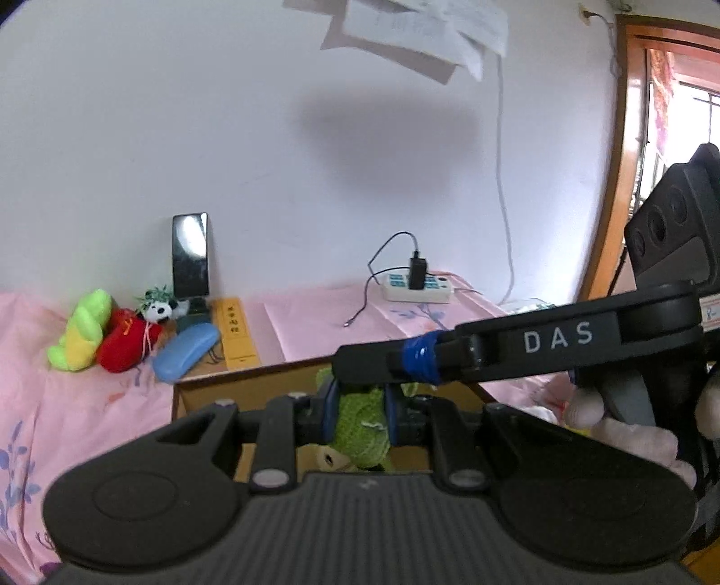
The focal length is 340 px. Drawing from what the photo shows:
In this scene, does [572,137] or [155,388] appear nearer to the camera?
[155,388]

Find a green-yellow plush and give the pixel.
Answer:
(83,333)

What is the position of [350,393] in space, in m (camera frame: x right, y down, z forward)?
(-0.008, 0.039, 0.132)

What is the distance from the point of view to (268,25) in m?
0.468

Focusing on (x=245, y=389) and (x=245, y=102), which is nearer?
(x=245, y=389)

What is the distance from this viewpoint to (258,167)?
0.600 metres

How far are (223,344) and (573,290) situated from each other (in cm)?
152.1

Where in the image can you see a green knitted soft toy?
(360,432)

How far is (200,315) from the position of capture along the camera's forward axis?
23.64 inches

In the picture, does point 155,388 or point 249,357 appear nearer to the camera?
point 155,388

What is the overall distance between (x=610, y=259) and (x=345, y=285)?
1440 mm

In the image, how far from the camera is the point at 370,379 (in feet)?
0.390

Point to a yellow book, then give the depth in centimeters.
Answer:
(233, 329), 58.7 centimeters

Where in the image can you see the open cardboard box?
(252, 387)

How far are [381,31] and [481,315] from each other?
0.612 metres

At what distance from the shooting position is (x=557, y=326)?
7.8 centimetres

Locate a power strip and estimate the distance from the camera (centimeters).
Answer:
(414, 295), 76.7 centimeters

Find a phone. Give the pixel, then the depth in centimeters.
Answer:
[190, 254], 56.2 centimeters

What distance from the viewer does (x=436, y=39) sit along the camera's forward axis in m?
0.386

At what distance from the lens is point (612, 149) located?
114.8 centimetres

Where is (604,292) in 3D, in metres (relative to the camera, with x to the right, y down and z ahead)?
(1.288, -0.029, 1.517)

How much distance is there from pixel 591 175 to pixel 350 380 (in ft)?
4.870

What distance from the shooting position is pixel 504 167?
0.887 m
